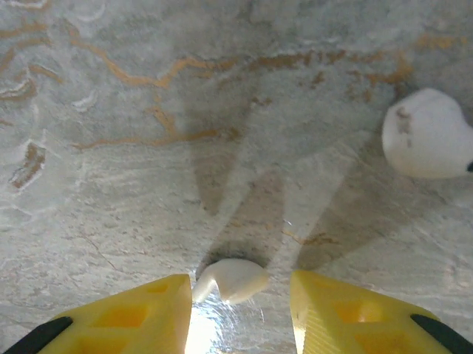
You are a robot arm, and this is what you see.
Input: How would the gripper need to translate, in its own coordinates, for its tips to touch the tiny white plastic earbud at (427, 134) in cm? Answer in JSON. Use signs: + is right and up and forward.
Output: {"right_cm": 3.2, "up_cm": 5.7, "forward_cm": -2.1}
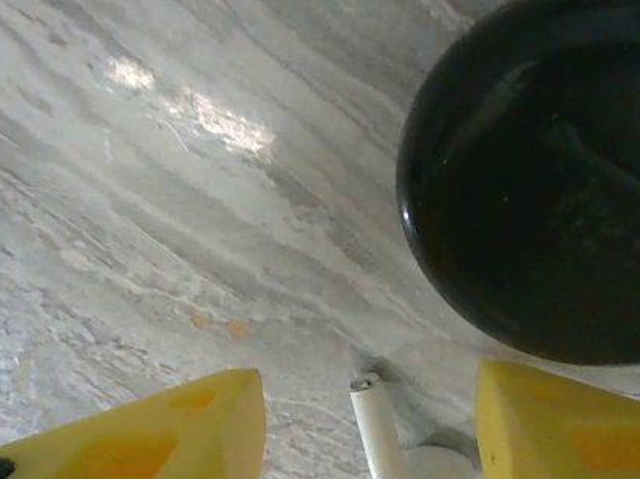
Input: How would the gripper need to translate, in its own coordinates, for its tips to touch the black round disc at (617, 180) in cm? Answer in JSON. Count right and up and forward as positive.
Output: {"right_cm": 2.6, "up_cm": 4.3, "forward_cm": -1.1}
